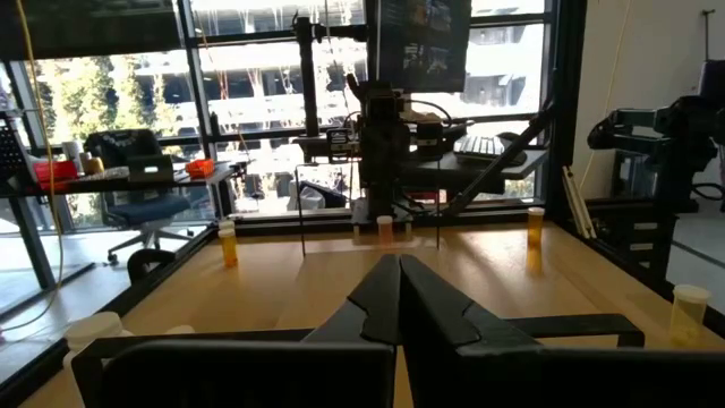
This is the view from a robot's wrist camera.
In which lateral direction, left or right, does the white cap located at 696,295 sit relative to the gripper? From what I can see, right.
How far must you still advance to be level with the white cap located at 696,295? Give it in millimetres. Estimated 217 millimetres.
